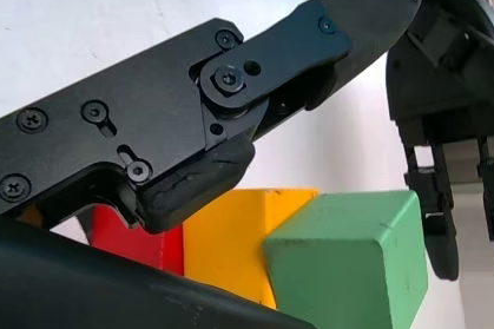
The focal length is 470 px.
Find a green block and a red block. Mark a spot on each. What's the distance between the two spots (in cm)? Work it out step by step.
Green block: at (348, 269), depth ≈ 15.8 cm
Red block: at (162, 251), depth ≈ 19.4 cm
Difference in the image plane ≈ 7.3 cm
Depth difference = 19.4 - 15.8 = 3.6 cm
Total distance = sqrt(difference in the image plane^2 + depth difference^2) = sqrt(7.3^2 + 3.6^2) = 8.1 cm
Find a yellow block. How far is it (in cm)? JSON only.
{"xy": [224, 236], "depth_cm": 18.9}
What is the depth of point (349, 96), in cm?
51.6
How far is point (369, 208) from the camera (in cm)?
17.6
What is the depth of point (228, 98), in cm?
8.7
